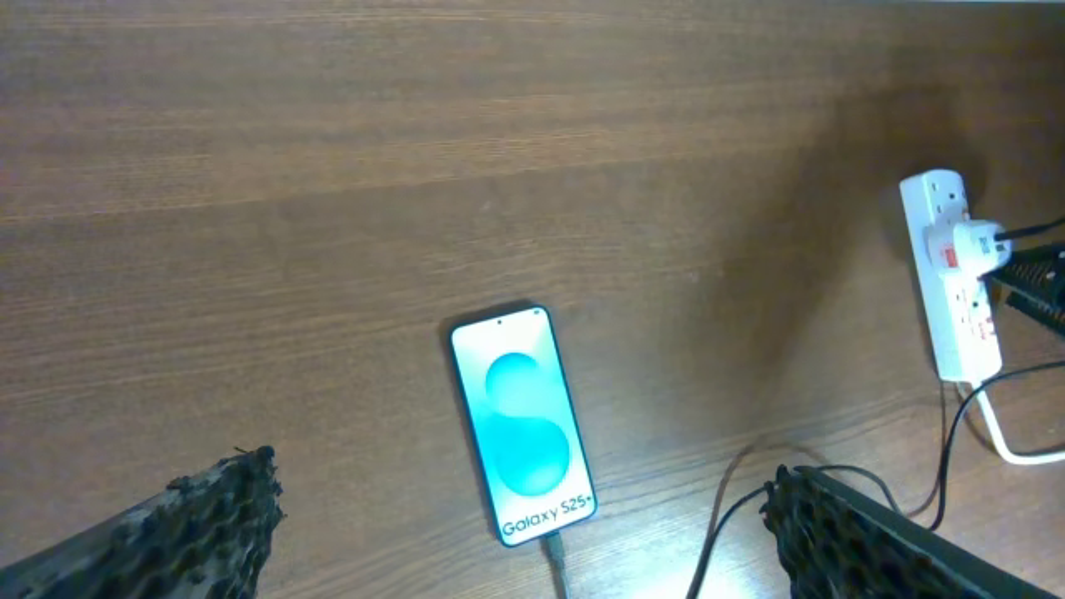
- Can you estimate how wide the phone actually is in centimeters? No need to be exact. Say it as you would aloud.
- seven centimetres
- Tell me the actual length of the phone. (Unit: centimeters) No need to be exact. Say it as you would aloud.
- sixteen centimetres
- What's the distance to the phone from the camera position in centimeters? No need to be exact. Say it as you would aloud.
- thirty-eight centimetres
